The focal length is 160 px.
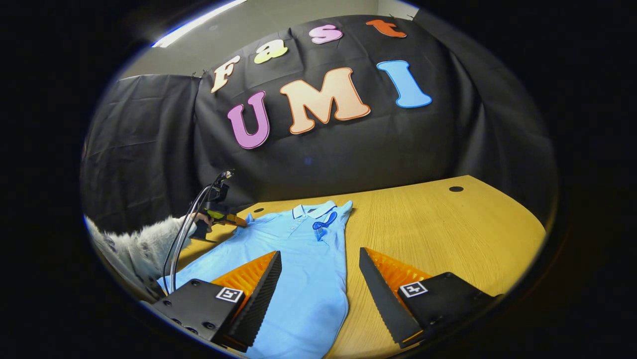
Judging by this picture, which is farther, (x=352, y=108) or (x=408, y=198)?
(x=352, y=108)

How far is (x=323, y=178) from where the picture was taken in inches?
28.18

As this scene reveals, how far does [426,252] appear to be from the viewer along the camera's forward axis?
8.37 inches

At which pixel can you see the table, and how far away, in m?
(448,234), 0.226 m

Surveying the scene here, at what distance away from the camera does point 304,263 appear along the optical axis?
283 millimetres

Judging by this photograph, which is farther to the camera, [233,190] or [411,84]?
[233,190]

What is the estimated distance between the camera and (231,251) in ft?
1.16

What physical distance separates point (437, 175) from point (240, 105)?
106.3 centimetres

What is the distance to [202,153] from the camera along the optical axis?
83.8cm

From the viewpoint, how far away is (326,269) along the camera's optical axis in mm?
253

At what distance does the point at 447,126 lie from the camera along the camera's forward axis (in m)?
0.46

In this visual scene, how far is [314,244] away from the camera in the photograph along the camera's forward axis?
1.142ft

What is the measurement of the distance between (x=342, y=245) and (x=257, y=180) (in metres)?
0.66

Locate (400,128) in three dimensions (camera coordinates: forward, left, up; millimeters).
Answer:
(541, -324, 248)

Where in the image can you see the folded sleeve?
[325,222]

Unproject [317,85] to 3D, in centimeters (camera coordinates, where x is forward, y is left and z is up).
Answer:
(59.4, 0.7, 50.5)

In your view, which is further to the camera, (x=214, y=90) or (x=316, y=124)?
(x=214, y=90)

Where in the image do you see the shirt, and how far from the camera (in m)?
(308, 260), 0.292 m

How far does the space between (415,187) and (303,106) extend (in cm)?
61.5

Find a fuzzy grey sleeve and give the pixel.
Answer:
[134,245]

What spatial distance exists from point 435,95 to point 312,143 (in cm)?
61.7
